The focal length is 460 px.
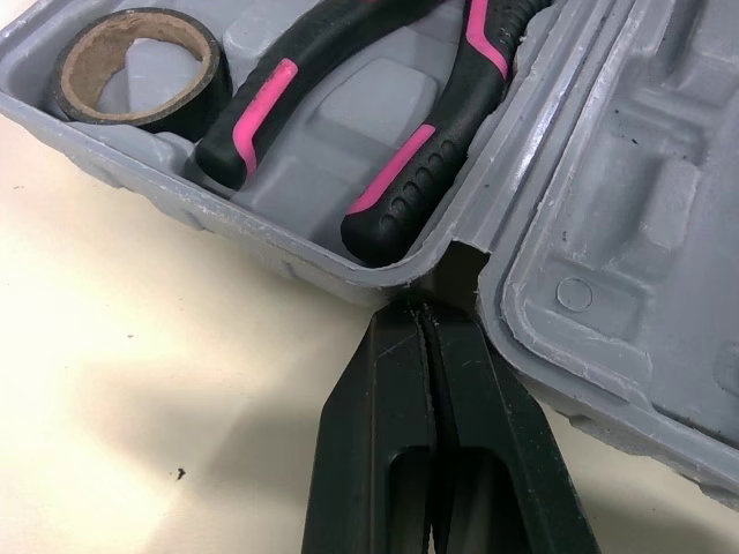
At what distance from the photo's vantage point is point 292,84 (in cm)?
10.4

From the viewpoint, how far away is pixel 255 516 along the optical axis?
0.087 meters

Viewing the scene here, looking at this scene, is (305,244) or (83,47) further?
(83,47)

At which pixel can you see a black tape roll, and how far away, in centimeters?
(195, 94), 10.4 centimeters

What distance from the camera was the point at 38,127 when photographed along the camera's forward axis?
0.096m

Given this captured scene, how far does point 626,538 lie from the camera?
8.3 centimetres

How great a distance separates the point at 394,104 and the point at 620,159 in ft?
0.183

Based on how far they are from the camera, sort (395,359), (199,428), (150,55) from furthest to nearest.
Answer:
(150,55) → (199,428) → (395,359)

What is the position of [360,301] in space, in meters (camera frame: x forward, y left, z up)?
(0.089, 0.002, -0.005)

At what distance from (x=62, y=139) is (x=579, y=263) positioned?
11.2cm

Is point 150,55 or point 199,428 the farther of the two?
point 150,55

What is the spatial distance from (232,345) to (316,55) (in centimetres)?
7.0

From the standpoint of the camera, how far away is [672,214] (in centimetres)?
10.3

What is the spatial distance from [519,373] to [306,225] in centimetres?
5.3

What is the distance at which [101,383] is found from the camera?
0.098m

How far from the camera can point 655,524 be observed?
8.4cm

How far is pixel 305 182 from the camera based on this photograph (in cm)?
10.5

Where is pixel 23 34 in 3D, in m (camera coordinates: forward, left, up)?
(0.107, 0.082, 0.057)
